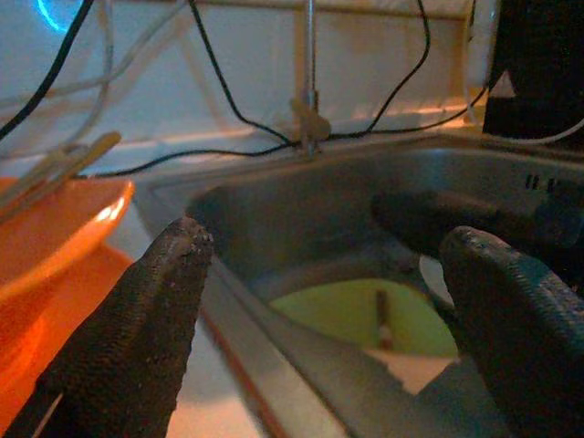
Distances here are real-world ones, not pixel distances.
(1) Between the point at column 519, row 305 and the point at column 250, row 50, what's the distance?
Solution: 20.1 inches
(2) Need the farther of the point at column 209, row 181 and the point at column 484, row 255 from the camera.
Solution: the point at column 209, row 181
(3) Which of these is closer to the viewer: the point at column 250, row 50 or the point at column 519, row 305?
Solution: the point at column 519, row 305
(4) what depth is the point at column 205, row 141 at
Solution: 20.0 inches
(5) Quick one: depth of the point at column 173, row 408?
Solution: 3.0 inches
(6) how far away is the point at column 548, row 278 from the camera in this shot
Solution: 2.8 inches
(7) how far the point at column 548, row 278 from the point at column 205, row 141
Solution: 19.0 inches
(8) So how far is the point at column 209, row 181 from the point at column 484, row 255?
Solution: 15.0 inches
